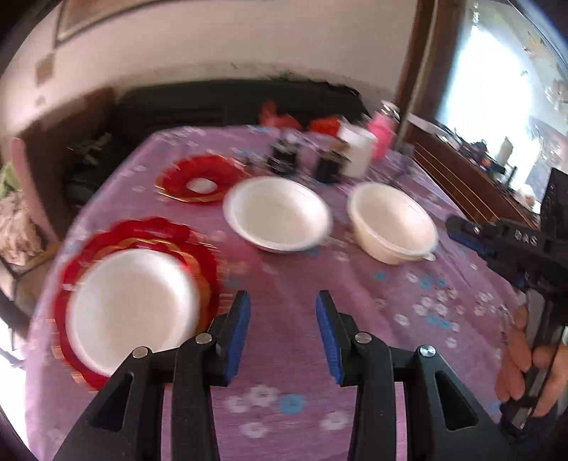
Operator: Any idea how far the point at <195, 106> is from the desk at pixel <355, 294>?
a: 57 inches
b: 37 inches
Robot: a: 57 inches
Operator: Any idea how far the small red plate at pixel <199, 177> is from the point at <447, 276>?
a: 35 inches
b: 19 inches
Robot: b: 19 inches
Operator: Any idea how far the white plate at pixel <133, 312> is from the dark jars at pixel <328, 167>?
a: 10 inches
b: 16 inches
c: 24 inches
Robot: b: 16 inches
